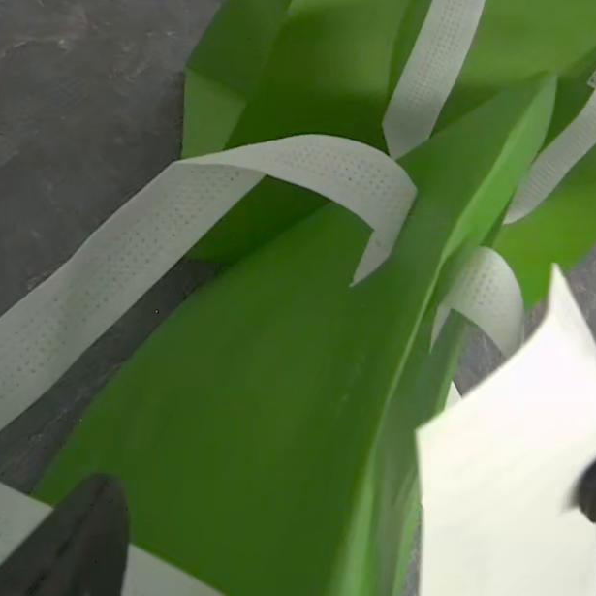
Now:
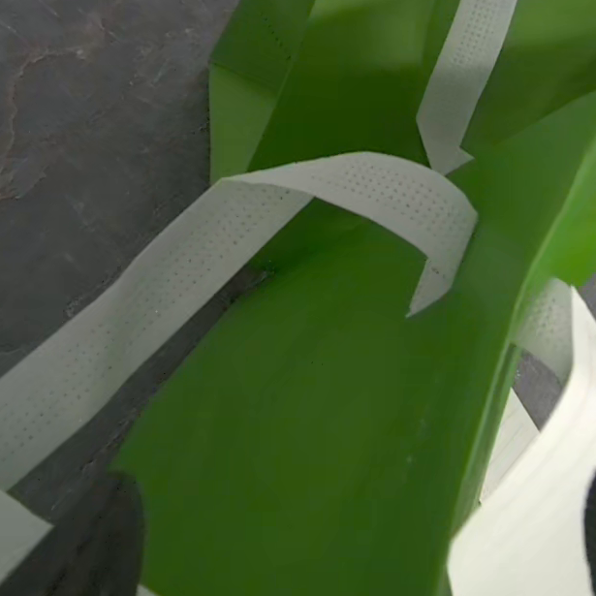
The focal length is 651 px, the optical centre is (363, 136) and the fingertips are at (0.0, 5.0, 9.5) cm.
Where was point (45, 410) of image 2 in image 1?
[0, 384]
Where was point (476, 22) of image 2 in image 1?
[442, 34]
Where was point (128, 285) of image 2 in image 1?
[84, 261]
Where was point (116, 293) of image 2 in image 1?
[73, 268]
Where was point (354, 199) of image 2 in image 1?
[300, 174]
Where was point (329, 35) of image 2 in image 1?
[301, 36]
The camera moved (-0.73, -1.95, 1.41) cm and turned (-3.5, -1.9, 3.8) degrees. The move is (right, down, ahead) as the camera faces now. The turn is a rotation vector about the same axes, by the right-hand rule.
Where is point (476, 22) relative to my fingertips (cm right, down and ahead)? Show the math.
Match in image 1: (442, 34)
Lens distortion: small
With the camera's turn undone = (442, 34) rotated by (3.5, 1.9, -3.8) degrees = (457, -14)
Shift in y = -14 − 22 = -36 px
Pixels from centre = -14 − 136 = -150 px
Depth = (focal length × move down − pixels from centre × move ahead) ÷ shift = (651 × (-1.95) − (-150) × 1.41) ÷ (-36) = (-1269.45 − (-211.5)) ÷ (-36) = -1057.95 ÷ (-36) = 29.4 cm
Right of the camera ≈ 5.1 cm
Down from the camera ≈ -4.8 cm
From the fingertips = (right, down, depth) − fingertips = (5.1, -4.8, 29.4) − (0.0, 5.0, 9.5) = (5.1, -9.8, 19.9) cm
If I closed now, would that point be between the fingertips? no
